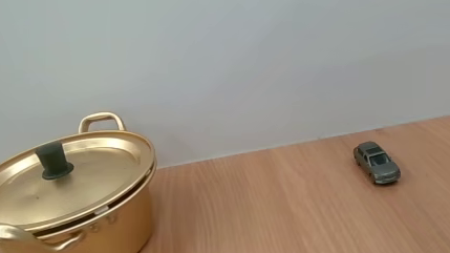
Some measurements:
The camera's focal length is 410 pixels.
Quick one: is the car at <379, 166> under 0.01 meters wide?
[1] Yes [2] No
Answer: 2
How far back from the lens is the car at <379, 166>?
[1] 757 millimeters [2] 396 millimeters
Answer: 2
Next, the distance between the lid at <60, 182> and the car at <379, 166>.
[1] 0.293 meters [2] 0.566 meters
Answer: 1
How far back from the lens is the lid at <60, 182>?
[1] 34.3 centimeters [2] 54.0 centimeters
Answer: 1
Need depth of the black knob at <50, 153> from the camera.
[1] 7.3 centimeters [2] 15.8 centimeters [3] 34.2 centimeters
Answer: 3
